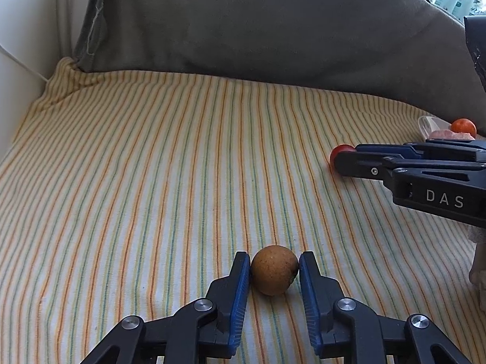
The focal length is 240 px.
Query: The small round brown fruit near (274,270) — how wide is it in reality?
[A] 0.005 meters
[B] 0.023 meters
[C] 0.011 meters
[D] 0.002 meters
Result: [B] 0.023 meters
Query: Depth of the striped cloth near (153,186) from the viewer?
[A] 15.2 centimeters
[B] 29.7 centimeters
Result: [A] 15.2 centimeters
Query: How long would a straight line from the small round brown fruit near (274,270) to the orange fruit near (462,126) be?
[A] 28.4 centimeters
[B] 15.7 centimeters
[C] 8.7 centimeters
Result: [A] 28.4 centimeters
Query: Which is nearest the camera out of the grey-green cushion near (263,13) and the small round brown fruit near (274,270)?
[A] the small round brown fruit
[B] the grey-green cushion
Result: [A] the small round brown fruit
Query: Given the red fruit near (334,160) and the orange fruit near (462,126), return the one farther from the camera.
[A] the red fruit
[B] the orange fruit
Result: [B] the orange fruit
